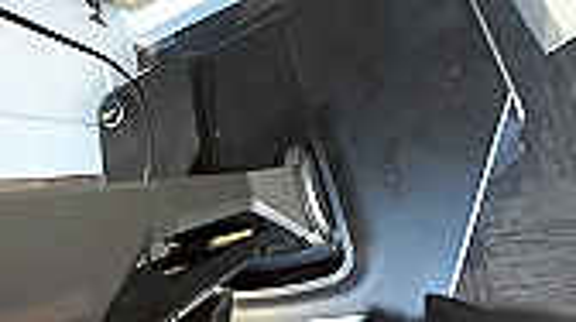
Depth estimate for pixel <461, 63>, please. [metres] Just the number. 0.368
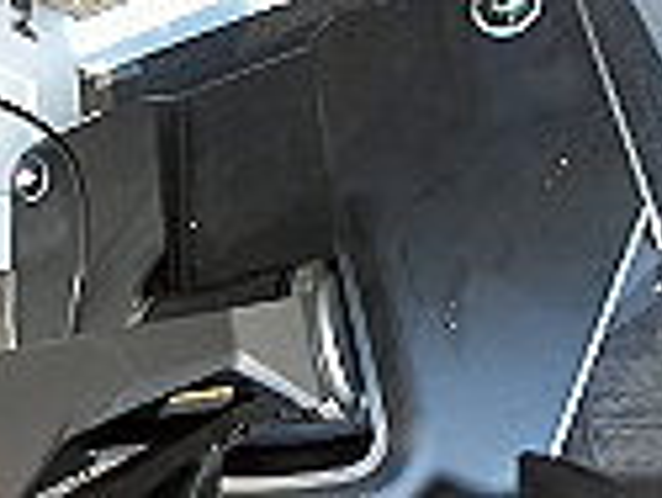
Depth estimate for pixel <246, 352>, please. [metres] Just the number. 0.260
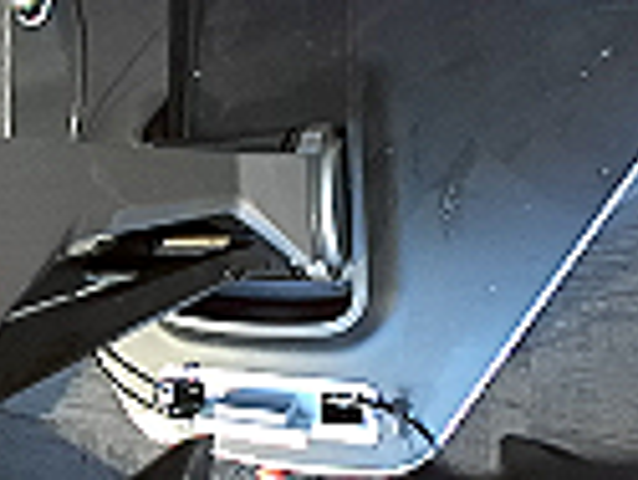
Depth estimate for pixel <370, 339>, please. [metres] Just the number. 0.403
